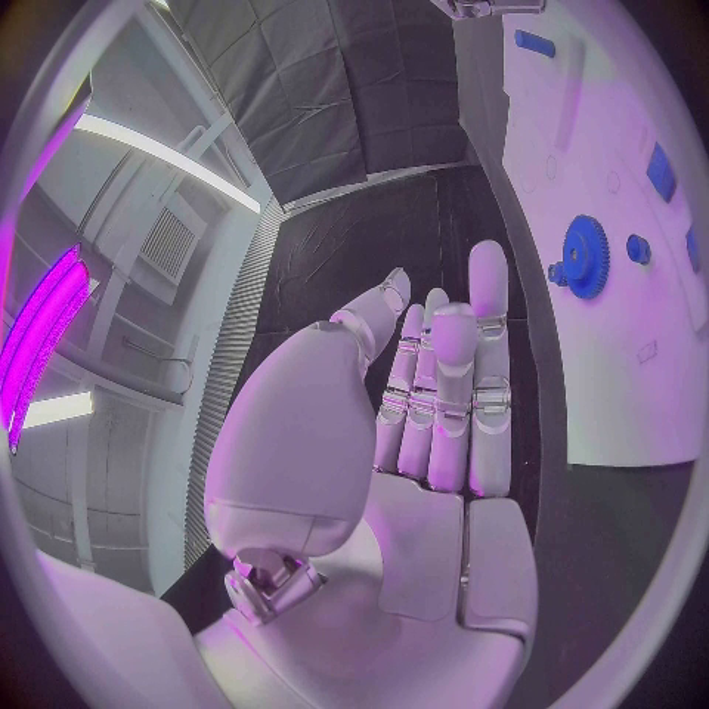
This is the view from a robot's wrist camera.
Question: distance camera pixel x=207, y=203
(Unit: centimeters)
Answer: 177.0

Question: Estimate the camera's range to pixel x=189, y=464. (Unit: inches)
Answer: 40.5

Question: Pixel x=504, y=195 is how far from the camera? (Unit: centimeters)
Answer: 25.8

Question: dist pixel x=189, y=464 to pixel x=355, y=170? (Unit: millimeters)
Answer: 1895

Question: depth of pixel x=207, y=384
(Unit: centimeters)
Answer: 116.8

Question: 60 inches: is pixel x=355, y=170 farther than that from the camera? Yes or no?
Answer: No.

